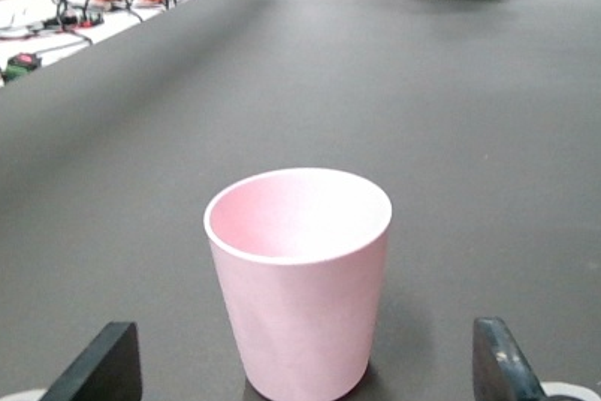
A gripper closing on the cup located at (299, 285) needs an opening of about 64 millimeters.
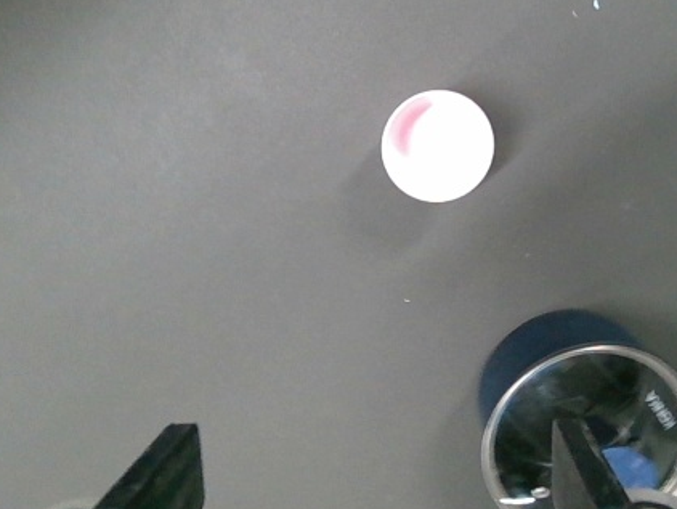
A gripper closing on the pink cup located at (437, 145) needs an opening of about 78 millimeters.
